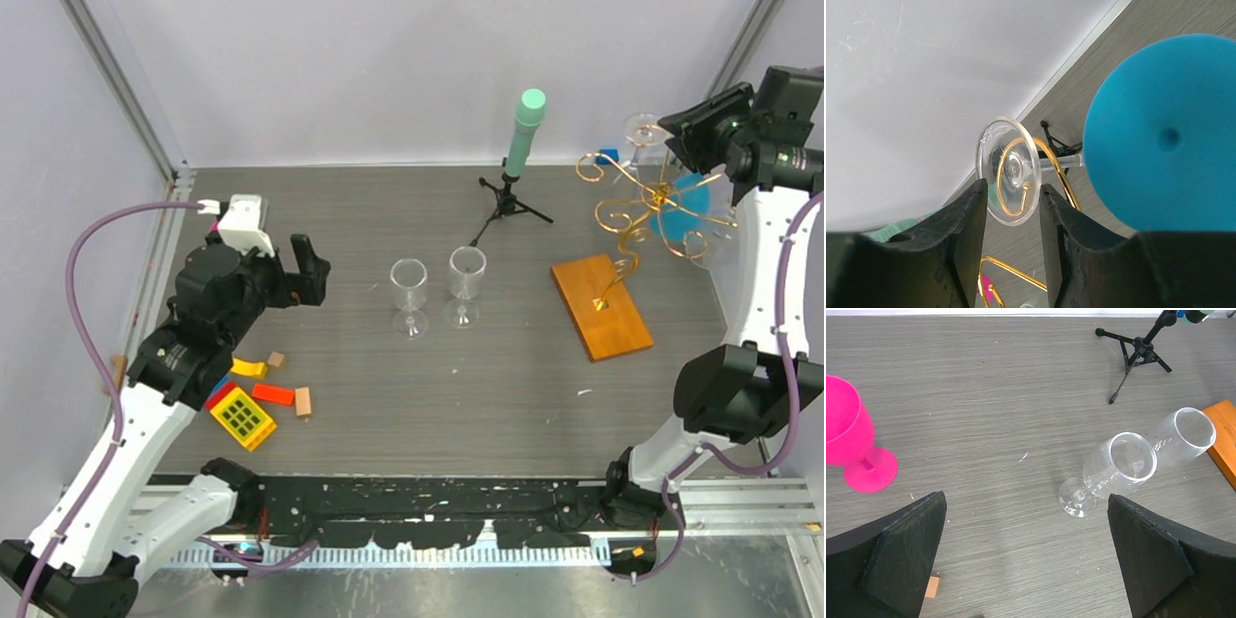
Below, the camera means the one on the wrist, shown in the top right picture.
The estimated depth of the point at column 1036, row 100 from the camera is 0.64 metres.
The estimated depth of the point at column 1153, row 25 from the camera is 0.44 metres.
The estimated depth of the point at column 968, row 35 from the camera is 0.43 metres.
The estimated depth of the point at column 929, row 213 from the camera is 1.06 metres.
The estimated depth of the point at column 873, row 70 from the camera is 0.42 metres.
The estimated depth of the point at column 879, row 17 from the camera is 0.35 metres.
